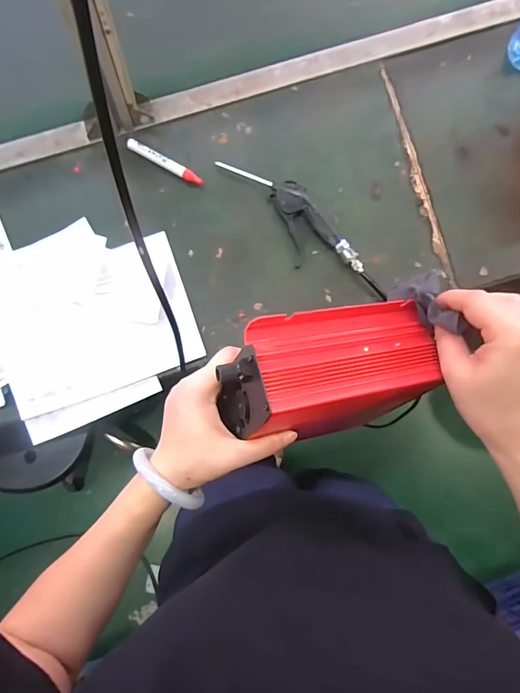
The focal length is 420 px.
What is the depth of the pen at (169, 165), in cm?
65.7
